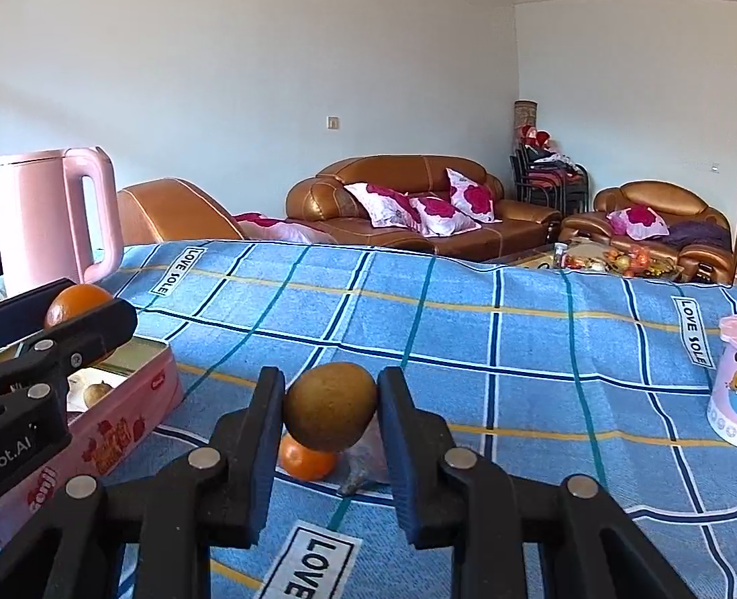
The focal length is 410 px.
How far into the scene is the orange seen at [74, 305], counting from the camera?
approximately 5.4 in
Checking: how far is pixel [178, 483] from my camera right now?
approximately 2.6 in
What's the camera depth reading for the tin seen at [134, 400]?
approximately 9.4 in
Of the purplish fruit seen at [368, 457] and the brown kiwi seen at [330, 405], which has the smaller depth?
the brown kiwi
